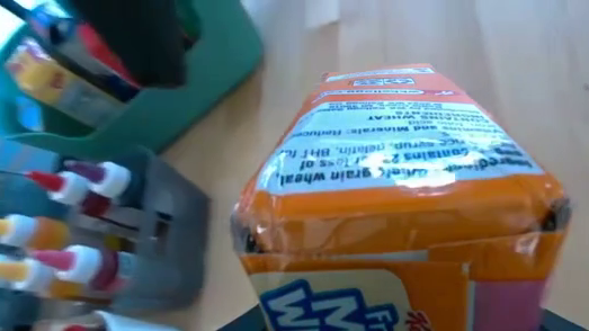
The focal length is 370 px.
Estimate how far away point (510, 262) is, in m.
0.04
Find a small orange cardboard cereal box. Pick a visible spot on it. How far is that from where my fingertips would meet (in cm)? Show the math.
Where the fingertips would meet: at (383, 270), depth: about 11.0 cm
Small orange cardboard cereal box: at (405, 243), depth: about 4.3 cm
Ahead = object depth - fingertip depth = 4.3 - 11.0 = -6.7 cm
Right of the fingertips: about -0.4 cm
Down from the fingertips: about -1.5 cm
Total distance = sqrt(ahead^2 + right^2 + down^2) = sqrt((-6.7)^2 + (-0.4)^2 + (-1.5)^2) = 6.9 cm
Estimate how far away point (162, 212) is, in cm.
31.1
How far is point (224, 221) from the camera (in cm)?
36.4
